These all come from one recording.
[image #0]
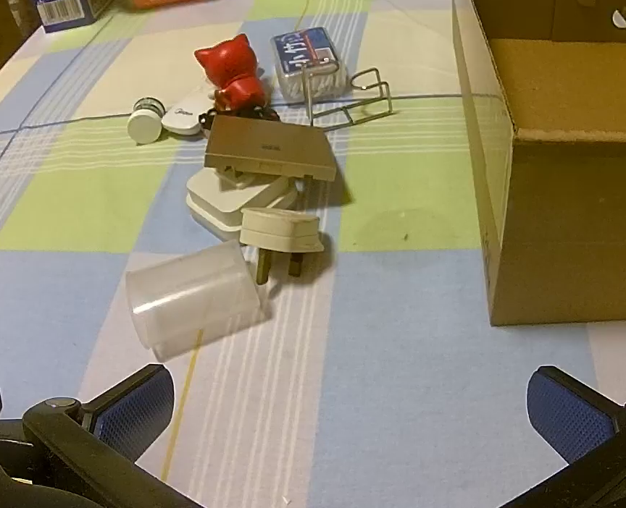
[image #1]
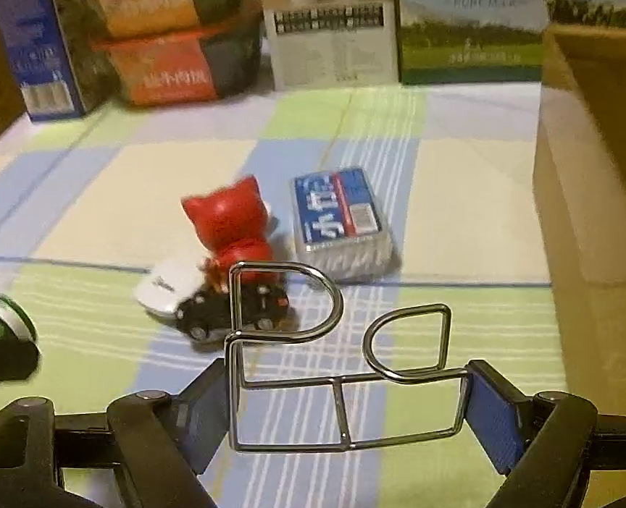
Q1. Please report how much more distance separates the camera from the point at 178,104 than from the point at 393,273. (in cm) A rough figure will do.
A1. 23 cm

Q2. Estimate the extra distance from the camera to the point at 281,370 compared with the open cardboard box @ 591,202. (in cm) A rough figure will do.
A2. 9 cm

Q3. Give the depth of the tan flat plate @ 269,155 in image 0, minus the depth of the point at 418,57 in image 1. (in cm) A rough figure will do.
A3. -16 cm

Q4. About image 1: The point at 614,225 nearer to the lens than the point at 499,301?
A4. Yes

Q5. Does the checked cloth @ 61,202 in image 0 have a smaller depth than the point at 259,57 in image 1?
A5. Yes

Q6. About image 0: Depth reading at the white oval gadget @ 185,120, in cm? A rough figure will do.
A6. 43 cm

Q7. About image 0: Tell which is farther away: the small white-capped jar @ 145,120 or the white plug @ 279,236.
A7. The small white-capped jar

